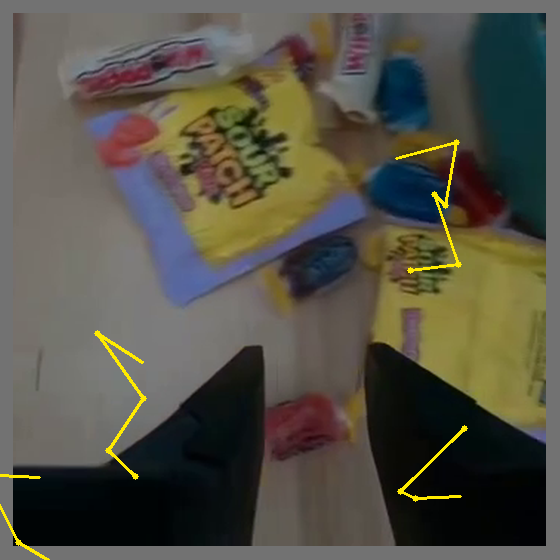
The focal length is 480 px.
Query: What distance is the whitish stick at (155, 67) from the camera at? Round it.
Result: 18 centimeters
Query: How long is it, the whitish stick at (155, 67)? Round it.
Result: 8 centimeters
